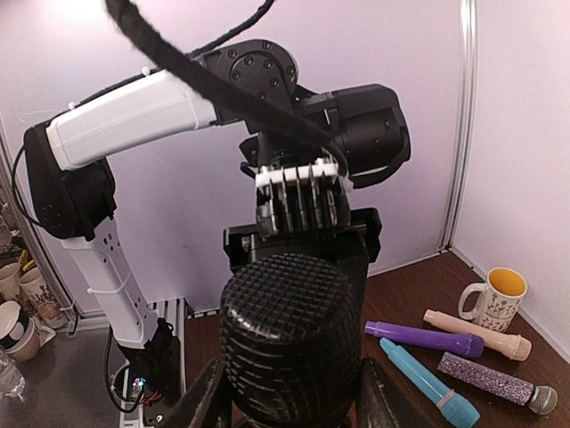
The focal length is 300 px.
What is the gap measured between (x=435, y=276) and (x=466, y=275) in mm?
85

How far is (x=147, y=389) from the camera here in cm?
43.8

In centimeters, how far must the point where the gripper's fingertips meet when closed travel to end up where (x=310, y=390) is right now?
2.4

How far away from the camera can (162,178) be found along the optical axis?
537 millimetres

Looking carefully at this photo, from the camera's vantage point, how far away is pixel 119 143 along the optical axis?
0.747 ft

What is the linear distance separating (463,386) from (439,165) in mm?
505

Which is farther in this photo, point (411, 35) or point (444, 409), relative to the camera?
point (411, 35)

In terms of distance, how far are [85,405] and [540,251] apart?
957mm

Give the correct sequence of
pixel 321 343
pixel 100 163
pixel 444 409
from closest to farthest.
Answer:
pixel 321 343 → pixel 100 163 → pixel 444 409

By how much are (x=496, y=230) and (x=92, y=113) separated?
2.601 ft

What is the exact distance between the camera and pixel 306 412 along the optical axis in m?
0.072

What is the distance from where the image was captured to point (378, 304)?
61.3 cm

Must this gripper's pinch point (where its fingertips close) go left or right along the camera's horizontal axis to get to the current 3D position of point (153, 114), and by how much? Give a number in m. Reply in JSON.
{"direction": "left", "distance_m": 0.110}

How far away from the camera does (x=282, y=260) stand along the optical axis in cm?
9.0

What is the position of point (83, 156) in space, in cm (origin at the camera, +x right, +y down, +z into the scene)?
(-19.1, -5.1, 23.2)

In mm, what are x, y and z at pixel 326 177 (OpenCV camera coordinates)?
(14, -13, 110)

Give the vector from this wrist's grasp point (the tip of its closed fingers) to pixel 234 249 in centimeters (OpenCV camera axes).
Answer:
(-3.7, -3.1, 9.8)

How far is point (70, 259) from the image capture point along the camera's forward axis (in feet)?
1.772

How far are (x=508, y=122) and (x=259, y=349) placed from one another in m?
0.698

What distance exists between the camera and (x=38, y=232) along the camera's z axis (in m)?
0.485

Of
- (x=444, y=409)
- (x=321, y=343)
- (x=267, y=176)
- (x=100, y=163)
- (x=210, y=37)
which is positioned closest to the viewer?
(x=321, y=343)

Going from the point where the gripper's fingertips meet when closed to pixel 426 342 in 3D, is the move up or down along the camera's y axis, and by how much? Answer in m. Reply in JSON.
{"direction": "down", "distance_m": 0.184}

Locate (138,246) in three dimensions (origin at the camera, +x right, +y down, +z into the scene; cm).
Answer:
(-32.0, 7.3, 58.5)

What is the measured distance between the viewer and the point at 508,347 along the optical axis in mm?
418

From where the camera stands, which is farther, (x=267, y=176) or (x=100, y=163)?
(x=100, y=163)

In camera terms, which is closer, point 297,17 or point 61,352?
point 297,17

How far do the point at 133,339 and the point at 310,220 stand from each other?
1.271 ft
